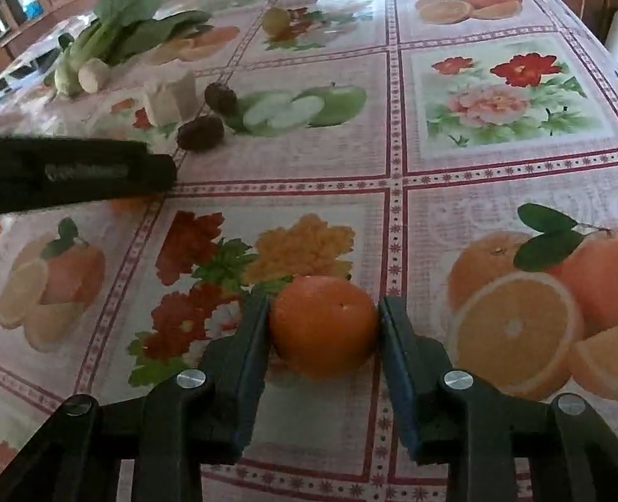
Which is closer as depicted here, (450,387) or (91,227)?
(450,387)

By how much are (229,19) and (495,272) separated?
1.129 feet

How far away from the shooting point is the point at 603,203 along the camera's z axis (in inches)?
4.68

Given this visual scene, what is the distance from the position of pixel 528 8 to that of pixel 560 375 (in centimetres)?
25.8

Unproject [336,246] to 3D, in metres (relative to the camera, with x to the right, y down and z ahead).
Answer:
(0.011, -0.002, 0.151)

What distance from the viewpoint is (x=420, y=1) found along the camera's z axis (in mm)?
256

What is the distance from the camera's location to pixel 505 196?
138mm

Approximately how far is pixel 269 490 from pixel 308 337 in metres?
0.054

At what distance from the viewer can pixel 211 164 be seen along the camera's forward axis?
199 mm

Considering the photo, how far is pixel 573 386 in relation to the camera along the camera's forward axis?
93 millimetres

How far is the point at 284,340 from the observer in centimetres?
11.0

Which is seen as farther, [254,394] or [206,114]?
[206,114]

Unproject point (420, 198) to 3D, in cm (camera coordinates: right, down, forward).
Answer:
(4.5, -2.1, 15.2)

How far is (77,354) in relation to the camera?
0.487 ft

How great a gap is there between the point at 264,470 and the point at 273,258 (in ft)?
0.269

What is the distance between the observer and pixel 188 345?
5.59 inches

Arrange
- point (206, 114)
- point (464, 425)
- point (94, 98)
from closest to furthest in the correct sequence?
point (464, 425)
point (206, 114)
point (94, 98)

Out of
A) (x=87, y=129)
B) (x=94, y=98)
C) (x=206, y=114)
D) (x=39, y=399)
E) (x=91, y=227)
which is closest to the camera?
(x=39, y=399)

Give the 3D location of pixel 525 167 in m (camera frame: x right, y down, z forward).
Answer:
(0.092, -0.033, 0.142)

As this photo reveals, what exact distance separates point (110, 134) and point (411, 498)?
0.904ft

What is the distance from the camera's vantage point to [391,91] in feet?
0.647

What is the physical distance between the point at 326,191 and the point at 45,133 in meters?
0.277

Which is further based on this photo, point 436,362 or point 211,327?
point 211,327
